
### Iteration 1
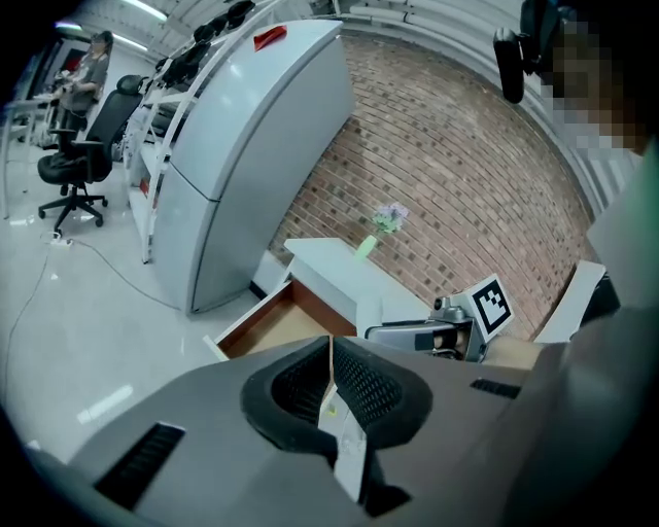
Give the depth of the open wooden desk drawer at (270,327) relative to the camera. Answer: The open wooden desk drawer at (270,327) sits 472 mm from the camera.
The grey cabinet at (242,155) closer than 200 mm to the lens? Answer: No
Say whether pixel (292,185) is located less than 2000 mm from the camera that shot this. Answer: Yes
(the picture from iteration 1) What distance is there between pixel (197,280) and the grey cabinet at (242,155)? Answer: As the crow flies, pixel (197,280) to the grey cabinet at (242,155) is 619 mm.
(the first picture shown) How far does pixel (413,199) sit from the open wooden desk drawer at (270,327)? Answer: The open wooden desk drawer at (270,327) and pixel (413,199) sit about 987 mm from each other.

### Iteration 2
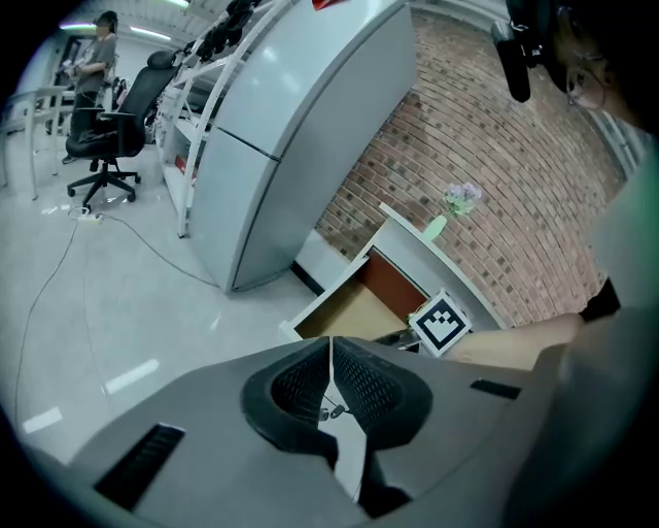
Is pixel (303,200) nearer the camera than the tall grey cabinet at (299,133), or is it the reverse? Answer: Between pixel (303,200) and the tall grey cabinet at (299,133), the one that comes first in depth is the tall grey cabinet at (299,133).
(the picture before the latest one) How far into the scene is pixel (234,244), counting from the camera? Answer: In camera coordinates, pixel (234,244) has a depth of 743 mm.
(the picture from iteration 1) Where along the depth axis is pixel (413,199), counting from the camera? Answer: Seen from the camera, pixel (413,199) lies at a depth of 838 mm.
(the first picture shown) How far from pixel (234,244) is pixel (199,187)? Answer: Pixel (234,244) lies at a distance from pixel (199,187) of about 346 mm.
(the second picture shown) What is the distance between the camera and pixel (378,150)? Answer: The depth of pixel (378,150) is 805 mm.
